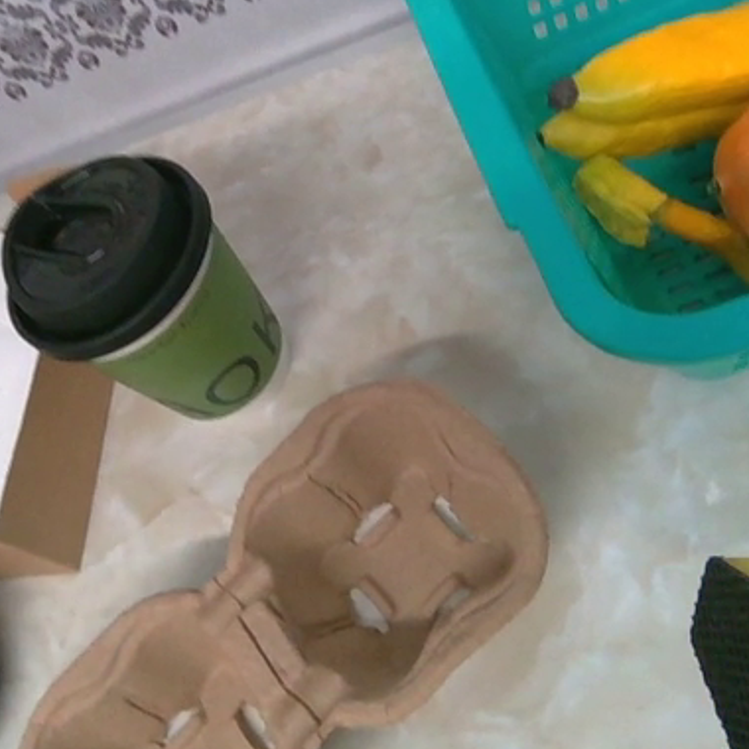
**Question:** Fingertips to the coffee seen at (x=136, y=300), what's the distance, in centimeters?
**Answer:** About 19.3 cm

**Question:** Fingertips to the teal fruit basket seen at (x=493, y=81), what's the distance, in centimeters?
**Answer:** About 22.5 cm

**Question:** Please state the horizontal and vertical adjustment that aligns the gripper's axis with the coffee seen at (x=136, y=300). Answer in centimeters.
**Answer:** Left: 6.4 cm / down: 4.4 cm

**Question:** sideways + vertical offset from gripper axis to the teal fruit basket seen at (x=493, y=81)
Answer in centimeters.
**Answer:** Right: 6.2 cm / up: 2.4 cm

